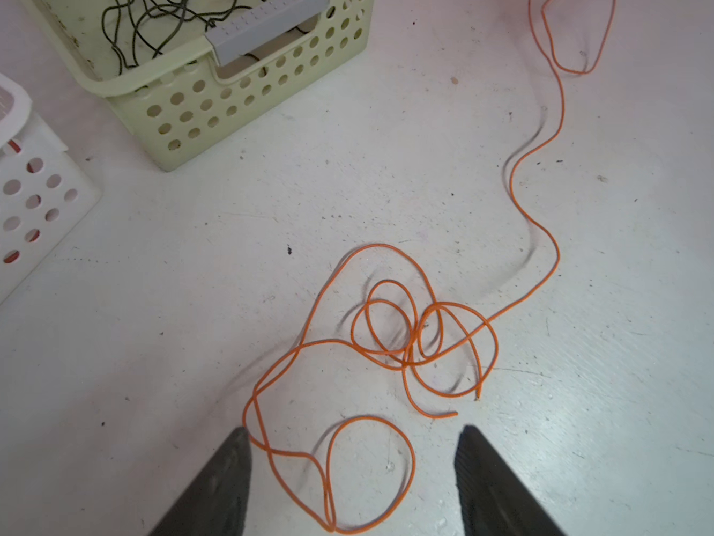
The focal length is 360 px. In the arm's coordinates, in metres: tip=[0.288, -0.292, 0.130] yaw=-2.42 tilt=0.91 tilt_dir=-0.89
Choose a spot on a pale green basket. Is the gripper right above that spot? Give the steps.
Pale green basket: at (181, 101)
Going straight down, the gripper lands at: (340, 439)
Error right in the image ~ -0.099 m
Error up in the image ~ 0.174 m
Image right, in the arm's axes = (cos(yaw), sin(yaw)) = (cos(-2.42), sin(-2.42)) = (-0.751, -0.661)
Image up, in the arm's axes = (-sin(yaw), cos(yaw)) = (0.661, -0.751)
Move = error right * image right + error up * image up = -0.099 * (-0.751, -0.661) + 0.174 * (0.661, -0.751) = (0.189, -0.065) m
Target = tip + move = (0.288, -0.292) + (0.189, -0.065) = (0.477, -0.357) m
Length of the move = sqrt(0.189**2 + (-0.065)**2) = 0.200 m
Lined up (within 0.02 m)? 0.200 >= 0.02, so no
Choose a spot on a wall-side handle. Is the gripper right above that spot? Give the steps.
Wall-side handle: at (245, 32)
Going straight down, the gripper lands at: (340, 439)
Error right in the image ~ -0.056 m
Error up in the image ~ 0.191 m
Image right, in the arm's axes = (cos(yaw), sin(yaw)) = (cos(-2.42), sin(-2.42)) = (-0.751, -0.661)
Image up, in the arm's axes = (-sin(yaw), cos(yaw)) = (0.661, -0.751)
Move = error right * image right + error up * image up = -0.056 * (-0.751, -0.661) + 0.191 * (0.661, -0.751) = (0.168, -0.106) m
Target = tip + move = (0.288, -0.292) + (0.168, -0.106) = (0.456, -0.398) m
Length of the move = sqrt(0.168**2 + (-0.106)**2) = 0.199 m
Lined up (within 0.02 m)? 0.199 >= 0.02, so no
